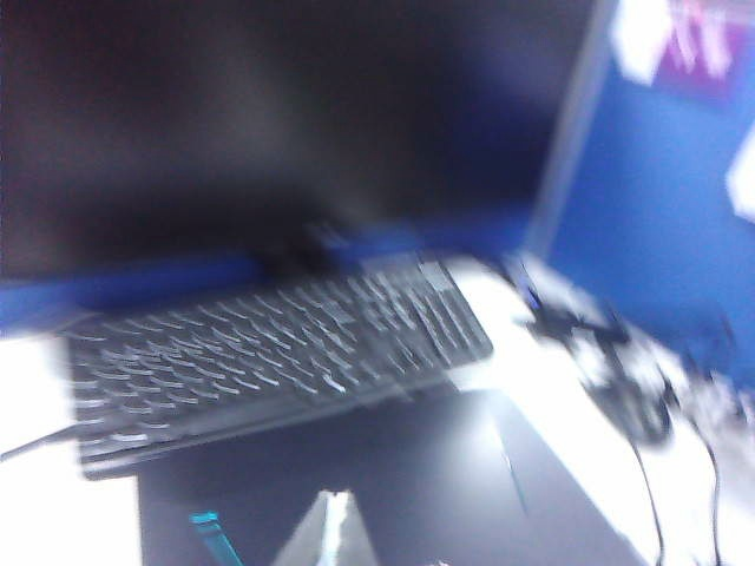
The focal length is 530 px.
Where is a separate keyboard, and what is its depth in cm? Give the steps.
Position in the image: (242, 362)
Opposite edges: (76, 402), (464, 300)
Apparent span = √((464 − 76)² + (402 − 300)²) = 401 px
Real span ≈ 41.9 cm
Distance = focal length × real span ÷ apparent span = 530 × 41.9 ÷ 401 = 55.4 cm
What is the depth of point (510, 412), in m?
0.536
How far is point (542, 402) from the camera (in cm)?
59.4
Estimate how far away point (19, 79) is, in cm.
33.9
